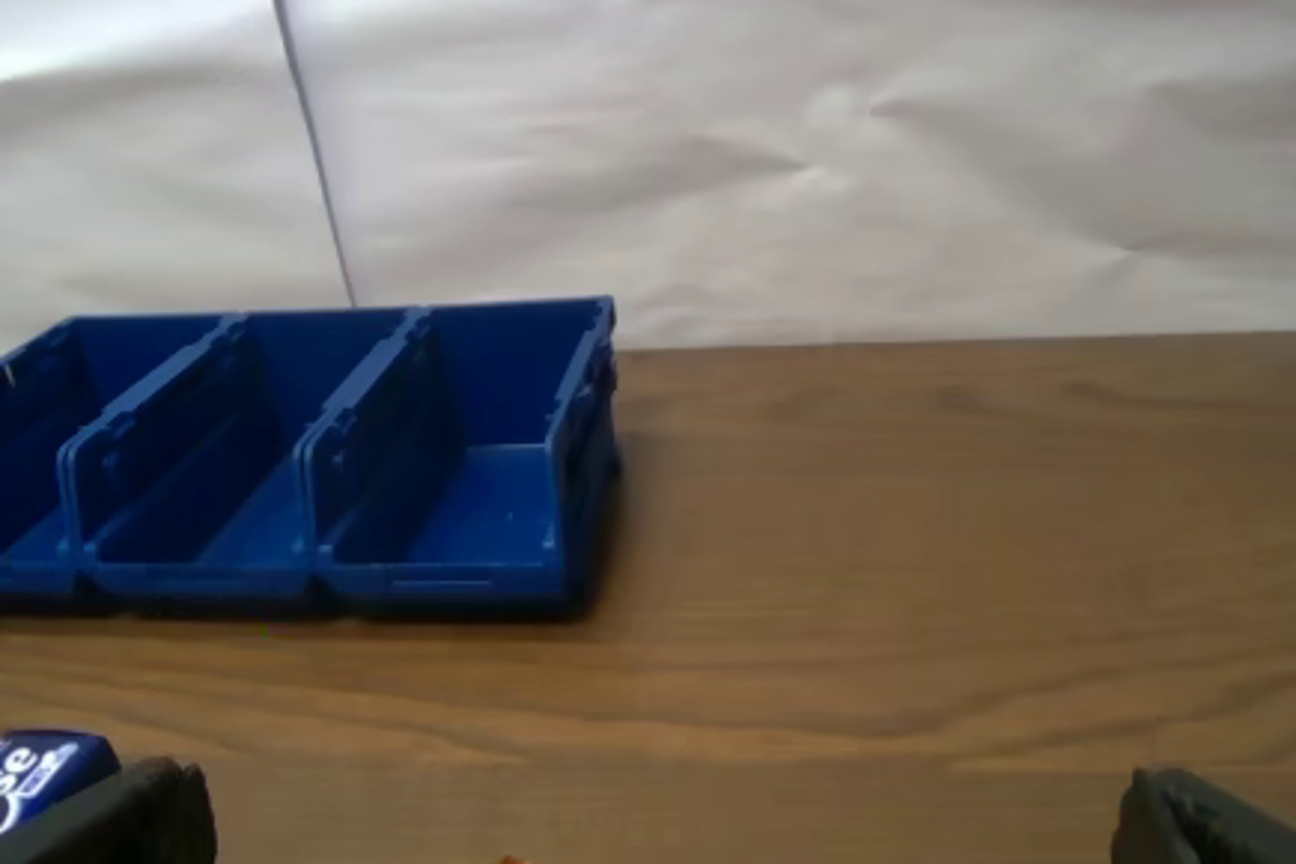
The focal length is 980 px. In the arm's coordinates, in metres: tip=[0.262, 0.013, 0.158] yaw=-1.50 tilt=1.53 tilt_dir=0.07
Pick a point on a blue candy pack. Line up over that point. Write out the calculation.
Blue candy pack: at (40, 764)
Going straight down, the gripper lands: below the picture
Offset right in the picture ≈ -0.218 m
Offset up in the picture ≈ 0.146 m
Picture right, in the arm's axes = (cos(yaw), sin(yaw)) = (cos(-1.50), sin(-1.50)) = (0.071, -0.997)
Picture up, in the arm's axes = (-sin(yaw), cos(yaw)) = (0.997, 0.071)
Move = offset right × picture right + offset up × picture up = -0.218 × (0.071, -0.997) + 0.146 × (0.997, 0.071) = (0.130, 0.228) m
Target = tip + move = (0.262, 0.013) + (0.130, 0.228) = (0.392, 0.241) m
Length of the move = √(0.130² + 0.228²) = 0.262 m
Lined up to begin with (within 0.02 m)? 0.262 ≥ 0.02, so no
